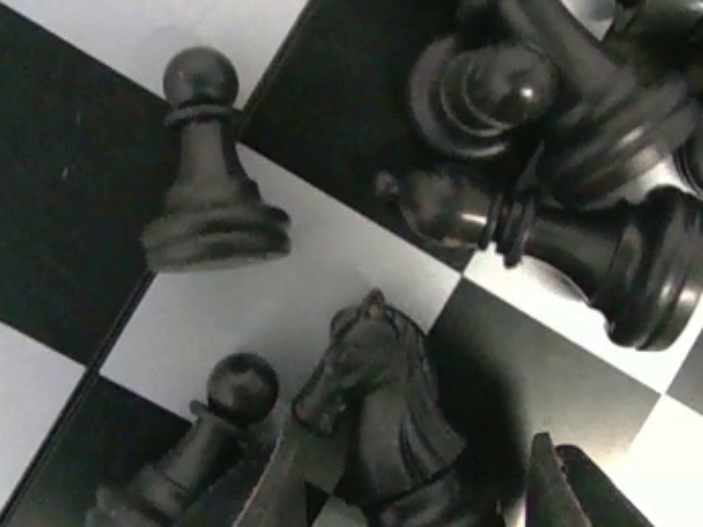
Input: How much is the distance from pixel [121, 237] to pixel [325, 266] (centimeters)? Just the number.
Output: 2.4
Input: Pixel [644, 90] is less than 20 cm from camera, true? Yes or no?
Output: yes
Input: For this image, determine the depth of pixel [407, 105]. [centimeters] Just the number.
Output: 9.4
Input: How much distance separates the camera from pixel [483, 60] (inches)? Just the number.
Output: 3.0
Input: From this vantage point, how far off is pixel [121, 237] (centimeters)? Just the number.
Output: 9.5
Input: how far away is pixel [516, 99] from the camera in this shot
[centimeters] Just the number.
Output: 7.4
